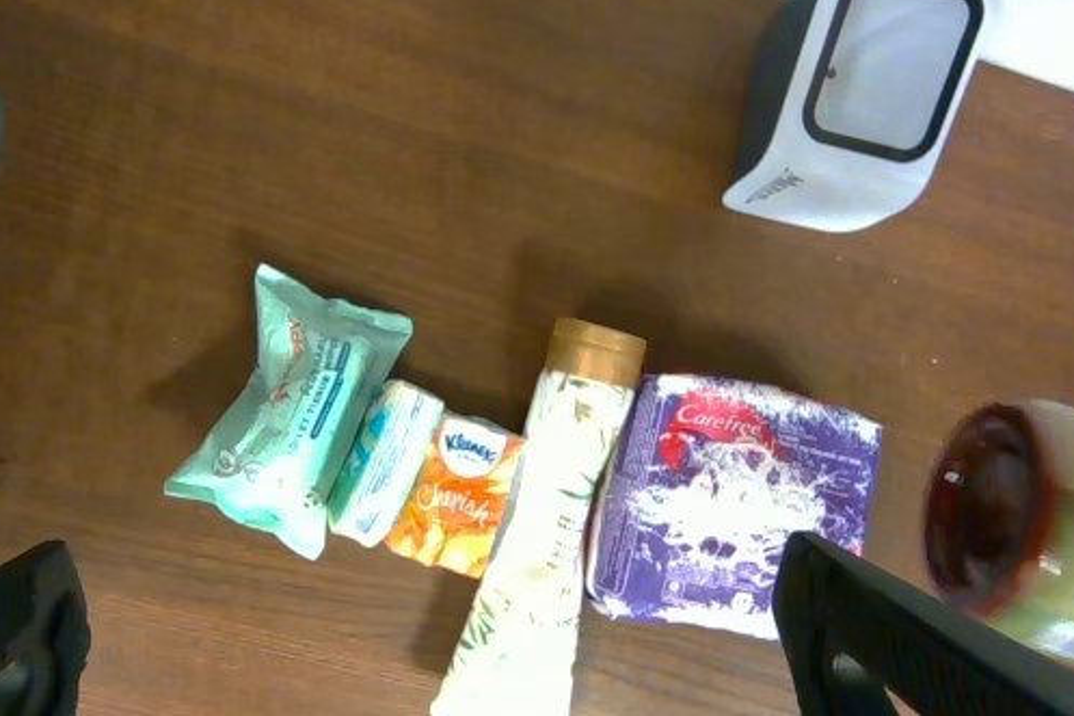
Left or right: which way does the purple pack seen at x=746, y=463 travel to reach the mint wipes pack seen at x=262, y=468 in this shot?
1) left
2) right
1)
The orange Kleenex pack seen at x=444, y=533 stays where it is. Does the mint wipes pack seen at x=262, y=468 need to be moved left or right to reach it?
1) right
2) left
1)
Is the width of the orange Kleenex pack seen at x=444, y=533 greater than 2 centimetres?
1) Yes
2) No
1)
